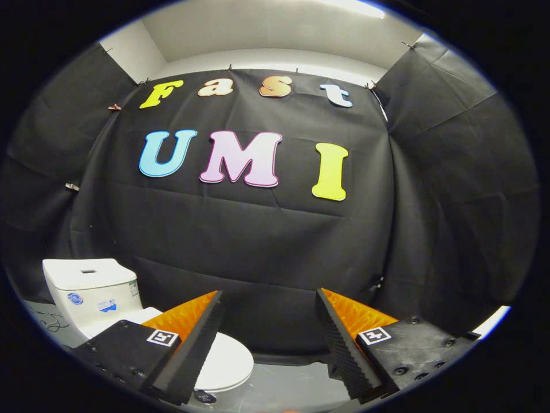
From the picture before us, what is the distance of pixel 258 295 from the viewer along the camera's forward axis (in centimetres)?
72.2

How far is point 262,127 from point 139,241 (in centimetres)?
93.1

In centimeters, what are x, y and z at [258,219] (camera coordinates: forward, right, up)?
(80.2, -7.0, -6.3)

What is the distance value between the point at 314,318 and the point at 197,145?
3.734 feet

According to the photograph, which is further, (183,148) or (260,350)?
(183,148)

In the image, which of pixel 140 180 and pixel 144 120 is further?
pixel 144 120

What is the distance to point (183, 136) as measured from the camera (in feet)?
2.93

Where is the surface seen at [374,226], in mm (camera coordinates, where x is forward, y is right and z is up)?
(835, 492, -107)

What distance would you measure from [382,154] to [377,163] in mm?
89

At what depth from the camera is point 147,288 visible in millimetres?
689

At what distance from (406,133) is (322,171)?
23.96 inches

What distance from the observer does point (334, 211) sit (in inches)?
32.86

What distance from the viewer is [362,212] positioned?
0.84 metres

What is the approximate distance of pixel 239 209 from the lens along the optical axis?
80.8 cm

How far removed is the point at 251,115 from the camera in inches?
37.20

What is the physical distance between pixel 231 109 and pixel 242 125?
0.18m

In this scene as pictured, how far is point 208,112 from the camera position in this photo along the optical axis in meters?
0.94

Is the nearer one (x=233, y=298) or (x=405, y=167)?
(x=233, y=298)

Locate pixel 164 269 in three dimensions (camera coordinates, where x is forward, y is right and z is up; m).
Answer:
(0.723, -0.519, -0.335)

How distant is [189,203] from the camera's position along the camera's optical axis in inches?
31.62

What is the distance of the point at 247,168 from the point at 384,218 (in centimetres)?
74.6

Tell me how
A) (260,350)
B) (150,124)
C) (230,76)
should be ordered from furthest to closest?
1. (230,76)
2. (150,124)
3. (260,350)

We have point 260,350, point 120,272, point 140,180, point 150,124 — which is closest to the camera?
point 120,272
